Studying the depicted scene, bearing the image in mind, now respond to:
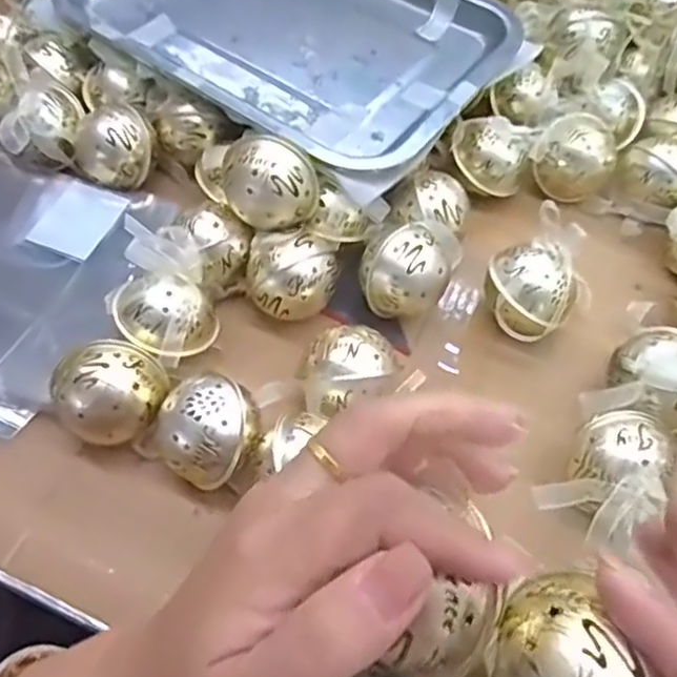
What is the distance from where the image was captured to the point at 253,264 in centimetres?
40.4

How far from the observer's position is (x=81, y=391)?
0.34 m

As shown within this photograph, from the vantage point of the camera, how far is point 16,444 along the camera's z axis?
0.38 meters

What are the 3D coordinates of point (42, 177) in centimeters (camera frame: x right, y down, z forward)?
(-21.7, -11.8, 49.1)

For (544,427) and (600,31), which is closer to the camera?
(544,427)

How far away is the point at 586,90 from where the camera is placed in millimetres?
491

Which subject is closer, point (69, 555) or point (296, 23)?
point (69, 555)

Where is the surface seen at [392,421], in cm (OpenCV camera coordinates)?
(1.6, 2.5, 20.5)

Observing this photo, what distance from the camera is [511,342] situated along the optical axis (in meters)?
0.44

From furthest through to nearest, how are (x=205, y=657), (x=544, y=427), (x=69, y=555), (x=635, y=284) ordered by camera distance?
(x=635, y=284)
(x=544, y=427)
(x=69, y=555)
(x=205, y=657)

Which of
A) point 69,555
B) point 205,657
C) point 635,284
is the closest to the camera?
point 205,657

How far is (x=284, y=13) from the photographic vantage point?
1.663 ft

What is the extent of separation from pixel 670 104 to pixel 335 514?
1.496 feet

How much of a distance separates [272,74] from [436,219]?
165mm

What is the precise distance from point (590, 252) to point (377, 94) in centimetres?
18.8

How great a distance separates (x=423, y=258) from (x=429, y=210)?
4.4 cm

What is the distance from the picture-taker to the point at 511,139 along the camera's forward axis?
46.1 cm

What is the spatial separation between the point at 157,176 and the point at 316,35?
0.519ft

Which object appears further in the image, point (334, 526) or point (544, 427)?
point (544, 427)

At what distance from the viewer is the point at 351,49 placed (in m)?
0.48

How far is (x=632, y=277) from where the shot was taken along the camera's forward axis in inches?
18.49

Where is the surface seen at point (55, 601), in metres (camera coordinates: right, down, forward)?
(-0.142, 0.131, 0.346)

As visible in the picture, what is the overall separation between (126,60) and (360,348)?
0.909ft
